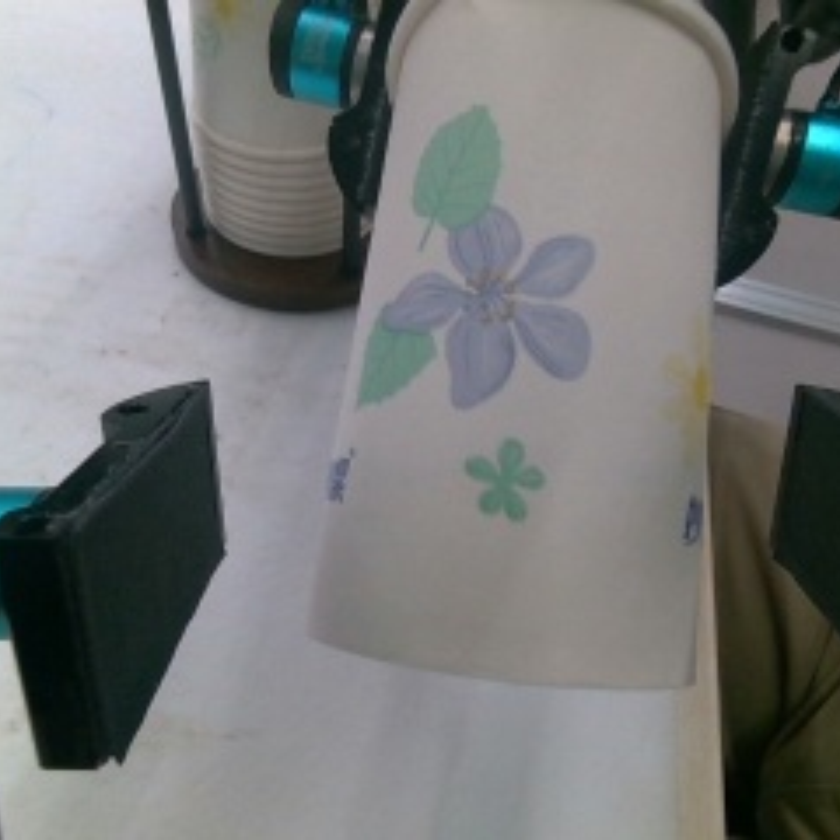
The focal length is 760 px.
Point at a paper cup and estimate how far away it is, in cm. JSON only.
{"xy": [516, 533], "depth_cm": 8.5}
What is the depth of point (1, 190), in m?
0.33
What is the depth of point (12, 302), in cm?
28.7
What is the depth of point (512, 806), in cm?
19.0
